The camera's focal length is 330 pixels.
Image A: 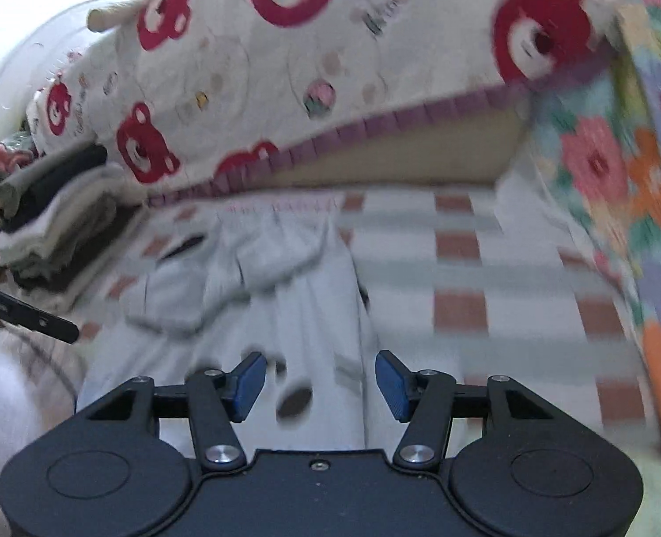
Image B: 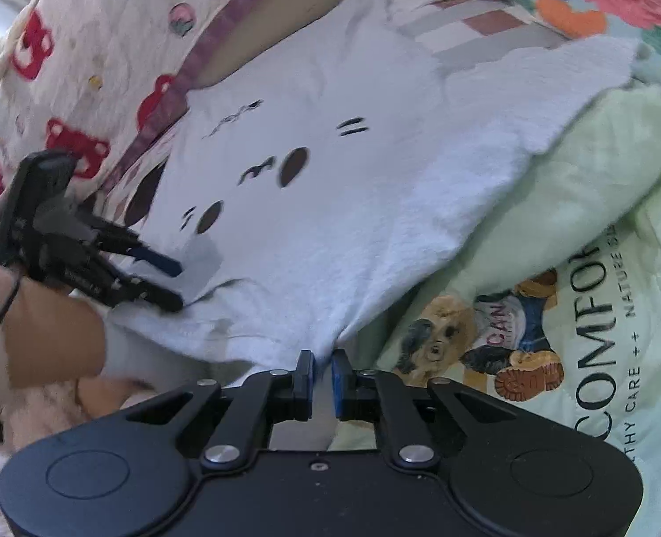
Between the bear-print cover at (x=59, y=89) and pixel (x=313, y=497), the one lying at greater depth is the bear-print cover at (x=59, y=89).
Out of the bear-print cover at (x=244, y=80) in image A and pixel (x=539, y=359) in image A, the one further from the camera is the bear-print cover at (x=244, y=80) in image A.
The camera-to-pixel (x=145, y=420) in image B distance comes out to 3 in.
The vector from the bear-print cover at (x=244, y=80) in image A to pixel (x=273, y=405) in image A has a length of 24 in.
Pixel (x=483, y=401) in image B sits 3 in from the camera.
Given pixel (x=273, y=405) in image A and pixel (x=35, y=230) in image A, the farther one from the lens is pixel (x=35, y=230) in image A.
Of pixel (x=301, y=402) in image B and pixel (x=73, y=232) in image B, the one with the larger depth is pixel (x=73, y=232) in image B.
